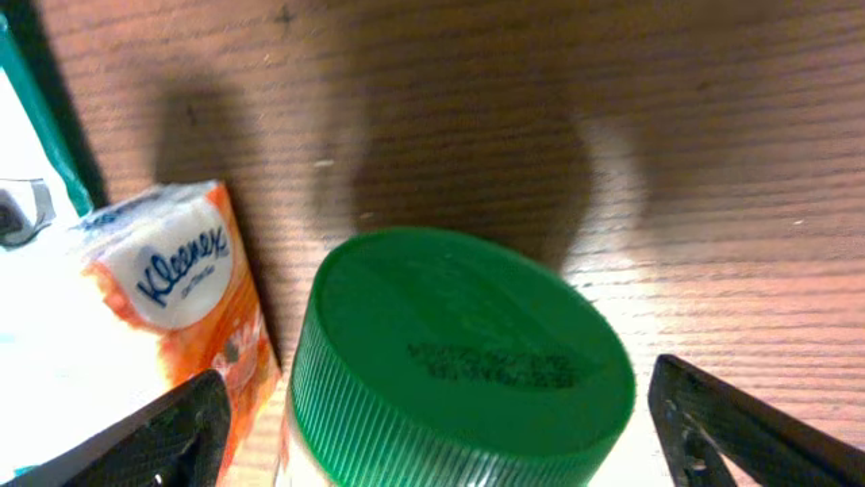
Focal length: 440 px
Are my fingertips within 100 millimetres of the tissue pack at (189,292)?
yep
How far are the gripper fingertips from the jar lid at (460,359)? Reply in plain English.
Straight-line range from the fingertips to the jar lid at (460,359): 24 millimetres.
